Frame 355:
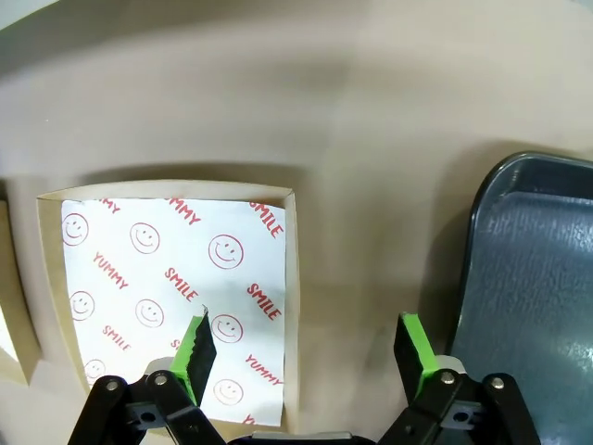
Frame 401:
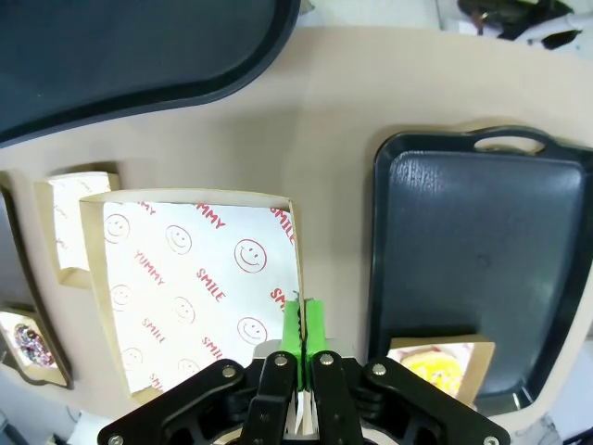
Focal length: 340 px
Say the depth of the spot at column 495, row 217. about 31.3 cm
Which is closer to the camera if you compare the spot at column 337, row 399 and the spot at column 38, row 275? the spot at column 337, row 399
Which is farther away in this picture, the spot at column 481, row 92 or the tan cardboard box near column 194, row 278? the spot at column 481, row 92
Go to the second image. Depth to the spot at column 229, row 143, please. about 31.3 cm
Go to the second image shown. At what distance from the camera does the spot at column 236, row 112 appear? about 30.2 cm
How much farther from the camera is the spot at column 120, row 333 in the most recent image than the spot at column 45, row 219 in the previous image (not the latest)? 5.3 cm
